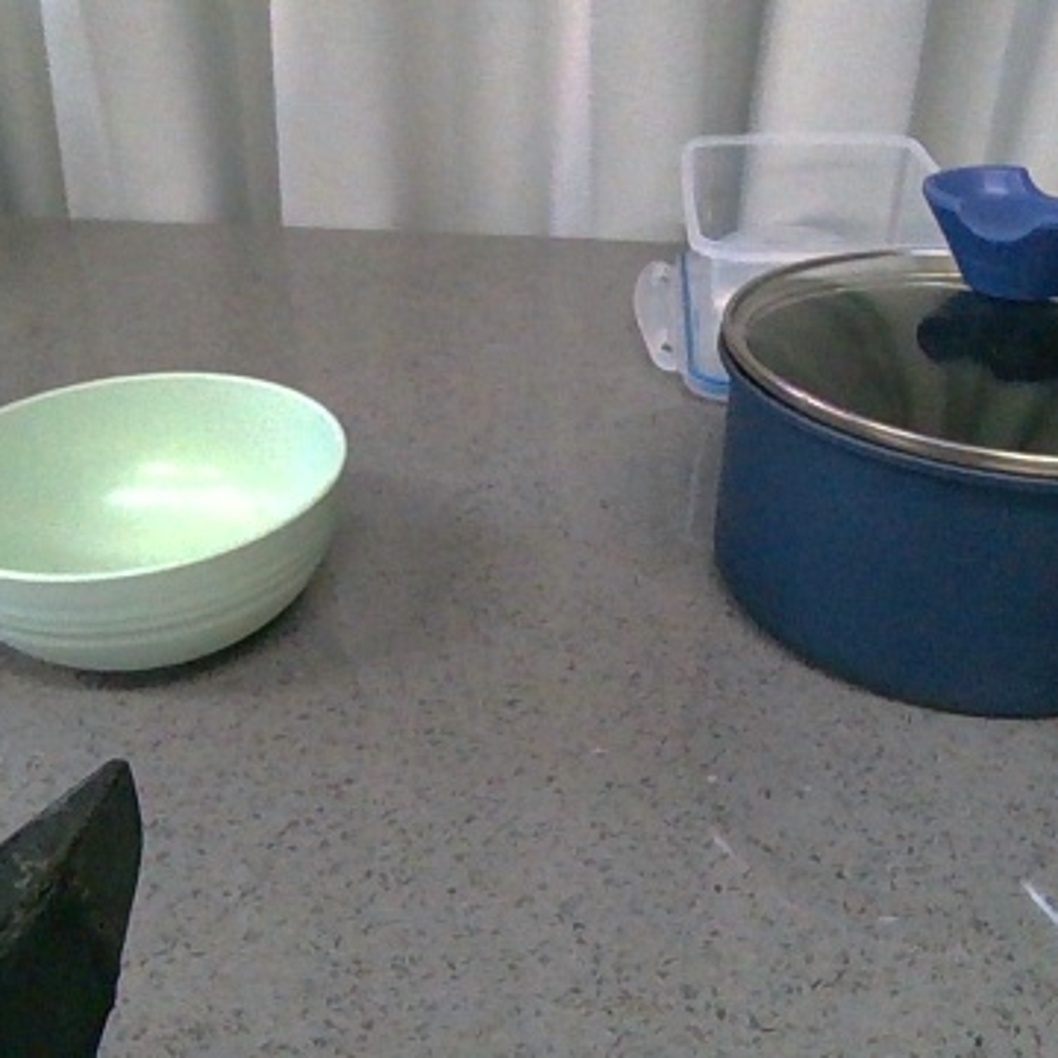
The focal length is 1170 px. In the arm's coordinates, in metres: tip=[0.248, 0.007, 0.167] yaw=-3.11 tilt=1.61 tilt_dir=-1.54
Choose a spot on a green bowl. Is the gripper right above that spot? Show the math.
Green bowl: pixel (127, 515)
Where the gripper would land: below the image
Offset right in the image ~ -0.149 m
Offset up in the image ~ 0.300 m
Image right, in the arm's axes = (cos(yaw), sin(yaw)) = (cos(-3.11), sin(-3.11)) = (-1.000, -0.032)
Image up, in the arm's axes = (-sin(yaw), cos(yaw)) = (0.032, -1.000)
Move = offset right * image right + offset up * image up = -0.149 * (-1.000, -0.032) + 0.300 * (0.032, -1.000) = (0.159, -0.295) m
Goal = tip + move = (0.248, 0.007) + (0.159, -0.295) = (0.407, -0.288) m
Distance to move = sqrt(0.159**2 + (-0.295)**2) = 0.335 m
Lined up (within 0.02 m)? 0.335 >= 0.02, so no
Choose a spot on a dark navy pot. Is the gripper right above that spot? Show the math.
Dark navy pot: pixel (1000, 477)
Where the gripper would land: below the image
Offset right in the image ~ 0.118 m
Offset up in the image ~ 0.195 m
Image right, in the arm's axes = (cos(yaw), sin(yaw)) = (cos(-3.11), sin(-3.11)) = (-1.000, -0.032)
Image up, in the arm's axes = (-sin(yaw), cos(yaw)) = (0.032, -1.000)
Move = offset right * image right + offset up * image up = 0.118 * (-1.000, -0.032) + 0.195 * (0.032, -1.000) = (-0.112, -0.199) m
Goal = tip + move = (0.248, 0.007) + (-0.112, -0.199) = (0.136, -0.192) m
Distance to move = sqrt((-0.112)**2 + (-0.199)**2) = 0.228 m
Lined up (within 0.02 m)? 0.228 >= 0.02, so no
